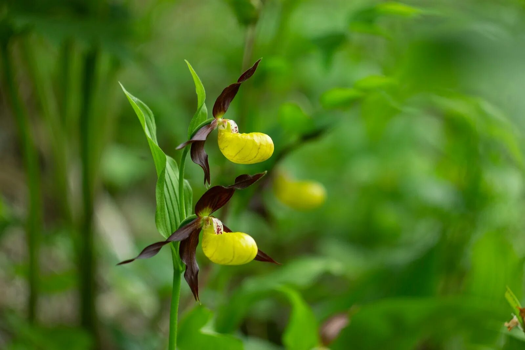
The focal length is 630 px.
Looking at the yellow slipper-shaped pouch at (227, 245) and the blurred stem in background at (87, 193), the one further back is the blurred stem in background.
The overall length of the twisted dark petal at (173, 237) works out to fifty-two millimetres.
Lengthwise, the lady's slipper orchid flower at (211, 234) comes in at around ninety-seven millimetres.
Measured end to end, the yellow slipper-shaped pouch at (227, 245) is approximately thirty-two millimetres.
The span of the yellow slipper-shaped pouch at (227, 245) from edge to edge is nineteen millimetres.
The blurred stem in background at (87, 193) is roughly ten millimetres across.
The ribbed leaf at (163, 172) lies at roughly three hundred forty millimetres from the camera.
